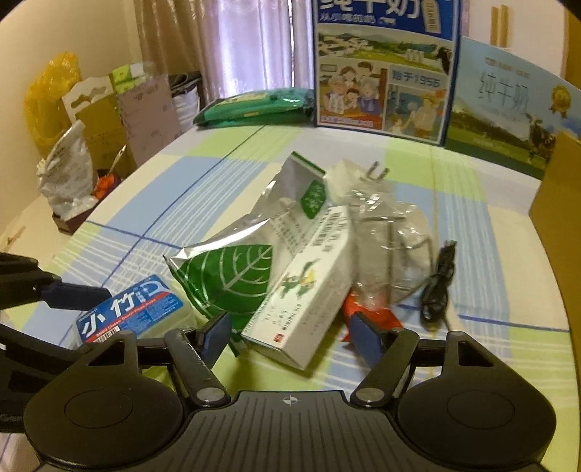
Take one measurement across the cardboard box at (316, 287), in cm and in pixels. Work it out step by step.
Real size: about 4.4 cm
Endpoints: (286, 268), (341, 304)
Apparent size = sqrt((341 - 286)^2 + (304 - 268)^2) = 66 px
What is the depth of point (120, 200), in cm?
31.7
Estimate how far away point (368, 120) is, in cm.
39.9
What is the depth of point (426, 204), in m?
0.277
